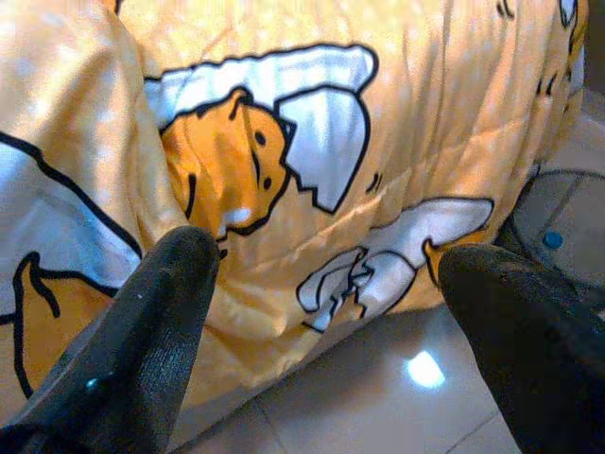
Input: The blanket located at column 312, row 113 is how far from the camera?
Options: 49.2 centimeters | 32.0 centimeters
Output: 32.0 centimeters
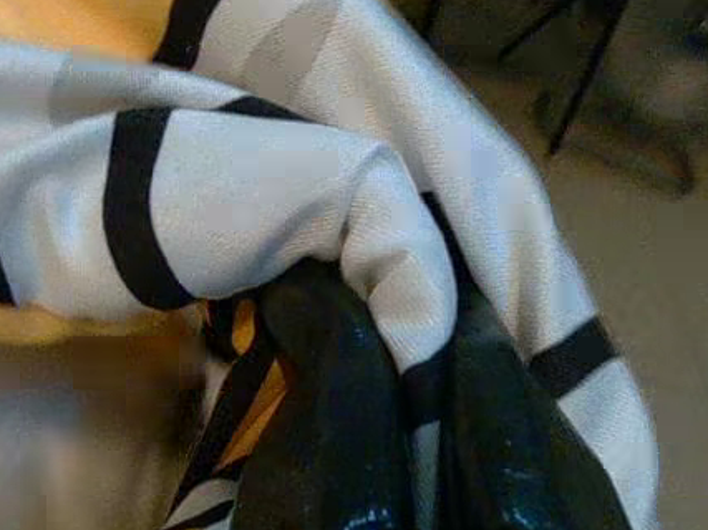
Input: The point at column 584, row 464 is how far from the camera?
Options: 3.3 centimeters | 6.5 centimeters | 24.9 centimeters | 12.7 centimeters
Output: 6.5 centimeters
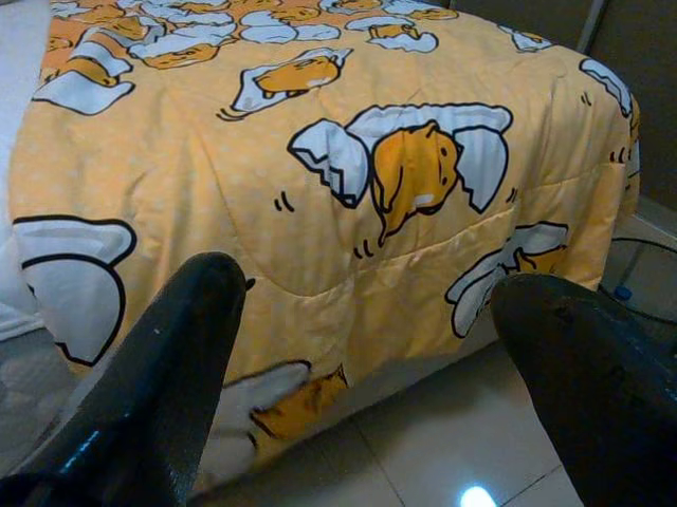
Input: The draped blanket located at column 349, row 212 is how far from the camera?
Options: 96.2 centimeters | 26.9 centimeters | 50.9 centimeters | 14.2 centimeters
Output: 50.9 centimeters
